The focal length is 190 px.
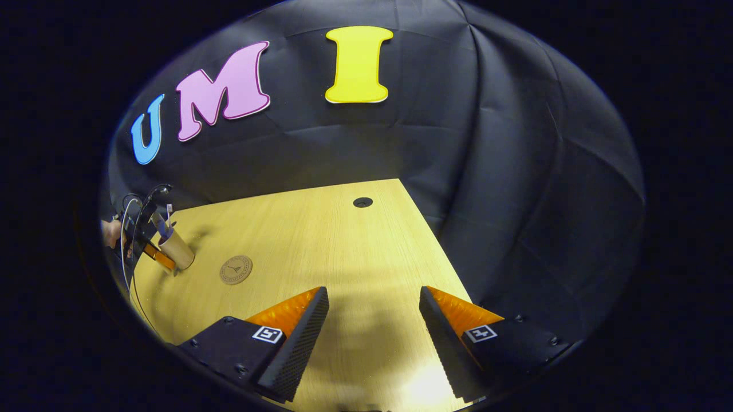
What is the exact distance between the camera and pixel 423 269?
30.2cm

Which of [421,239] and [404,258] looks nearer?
[404,258]

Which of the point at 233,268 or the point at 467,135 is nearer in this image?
the point at 233,268

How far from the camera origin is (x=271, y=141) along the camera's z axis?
1.498 ft

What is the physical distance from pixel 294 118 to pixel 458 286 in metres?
0.588

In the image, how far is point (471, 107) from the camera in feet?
1.340

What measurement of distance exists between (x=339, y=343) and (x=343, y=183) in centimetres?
52.8

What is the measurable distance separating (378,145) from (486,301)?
797mm

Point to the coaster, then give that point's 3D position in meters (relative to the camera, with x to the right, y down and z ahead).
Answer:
(235, 269), at (-0.293, 0.148, 0.311)

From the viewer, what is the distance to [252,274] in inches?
11.99

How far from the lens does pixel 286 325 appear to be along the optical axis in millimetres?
82

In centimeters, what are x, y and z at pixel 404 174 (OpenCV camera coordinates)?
(12.6, -14.4, 60.8)

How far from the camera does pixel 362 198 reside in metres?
0.527

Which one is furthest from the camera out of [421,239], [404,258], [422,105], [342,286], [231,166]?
[231,166]

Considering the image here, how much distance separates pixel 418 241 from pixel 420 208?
0.313 m

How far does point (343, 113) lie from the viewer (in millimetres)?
435

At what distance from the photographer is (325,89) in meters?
0.373

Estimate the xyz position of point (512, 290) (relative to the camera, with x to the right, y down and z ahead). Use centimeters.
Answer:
(51.7, 32.3, 44.0)

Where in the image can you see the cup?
(176, 250)
